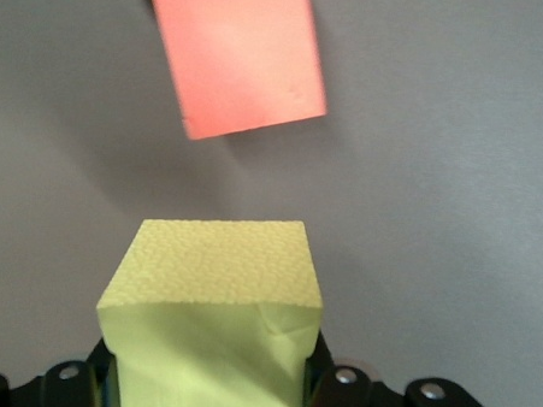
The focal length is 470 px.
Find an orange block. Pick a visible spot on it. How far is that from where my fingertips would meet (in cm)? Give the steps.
Where the fingertips would meet: at (217, 347), depth ≈ 16.4 cm
Orange block: at (236, 30), depth ≈ 18.6 cm
Forward = object depth - fingertip depth = 18.6 - 16.4 = 2.2 cm
Right of the fingertips ≈ 0.6 cm
Down from the fingertips ≈ -11.8 cm
Total distance = √(forward² + right² + down²) = √(2.2² + 0.6² + (-11.8)²) = 12.0 cm
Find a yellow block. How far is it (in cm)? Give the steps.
Position in the image: (210, 307)
Opposite edges: (104, 337), (316, 337)
Size in the image = 316 - 104 = 212 px
Actual size ≈ 5.6 cm
Distance from the camera = focal length × actual size / size in the image = 470 × 5.6 / 212 = 12.4 cm
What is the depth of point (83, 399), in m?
0.103
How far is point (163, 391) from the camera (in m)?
0.124
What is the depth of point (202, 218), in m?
0.278
